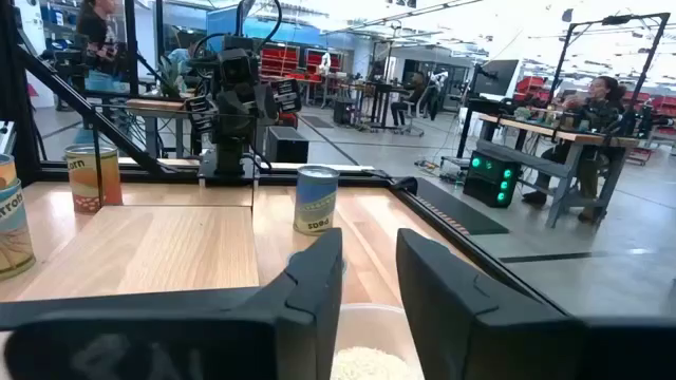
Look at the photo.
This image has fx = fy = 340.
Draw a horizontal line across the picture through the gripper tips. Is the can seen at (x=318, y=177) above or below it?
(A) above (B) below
A

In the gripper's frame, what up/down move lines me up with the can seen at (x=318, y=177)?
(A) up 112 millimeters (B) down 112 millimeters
B

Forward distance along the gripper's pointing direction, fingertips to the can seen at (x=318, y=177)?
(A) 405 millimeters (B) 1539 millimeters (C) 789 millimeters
A

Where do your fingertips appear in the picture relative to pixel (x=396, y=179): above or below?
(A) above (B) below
B

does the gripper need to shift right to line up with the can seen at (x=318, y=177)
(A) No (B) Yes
A

